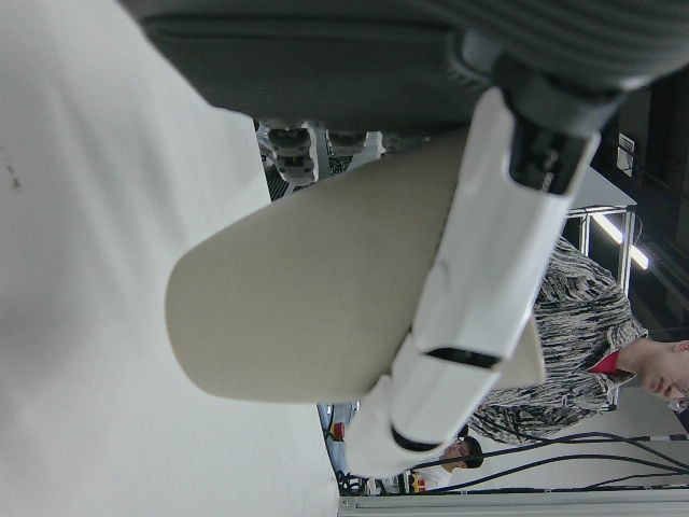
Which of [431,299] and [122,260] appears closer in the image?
[431,299]

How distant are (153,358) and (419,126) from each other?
0.231 metres

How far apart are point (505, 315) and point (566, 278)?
1.426 metres

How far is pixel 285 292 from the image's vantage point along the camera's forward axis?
4.72 inches

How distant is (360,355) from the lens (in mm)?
116

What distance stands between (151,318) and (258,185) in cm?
23.2

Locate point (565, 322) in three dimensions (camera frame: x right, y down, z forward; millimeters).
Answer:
(635, 191, 1440)

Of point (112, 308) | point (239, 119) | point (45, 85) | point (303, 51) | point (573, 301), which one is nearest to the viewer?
point (303, 51)

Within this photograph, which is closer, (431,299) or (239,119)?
(431,299)

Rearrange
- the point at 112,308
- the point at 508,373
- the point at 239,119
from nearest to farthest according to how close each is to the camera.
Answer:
the point at 508,373
the point at 112,308
the point at 239,119

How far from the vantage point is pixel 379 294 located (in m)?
0.112

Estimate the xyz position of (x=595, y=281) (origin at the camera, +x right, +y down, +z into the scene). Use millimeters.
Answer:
(697, 70, 1390)

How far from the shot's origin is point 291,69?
0.279 feet

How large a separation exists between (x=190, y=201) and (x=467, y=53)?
29.0 cm

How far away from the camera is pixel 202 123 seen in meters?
0.374

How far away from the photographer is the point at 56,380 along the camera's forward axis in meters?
0.207

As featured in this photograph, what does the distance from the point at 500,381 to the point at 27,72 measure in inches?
8.63

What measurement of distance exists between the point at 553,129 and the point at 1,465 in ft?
0.684

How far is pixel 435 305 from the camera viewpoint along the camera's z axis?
0.304 feet

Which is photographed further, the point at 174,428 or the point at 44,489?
the point at 174,428

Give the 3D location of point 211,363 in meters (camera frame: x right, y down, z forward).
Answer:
(-0.035, 0.028, 0.131)

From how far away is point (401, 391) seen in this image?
10.4cm

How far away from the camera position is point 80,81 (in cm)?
24.0
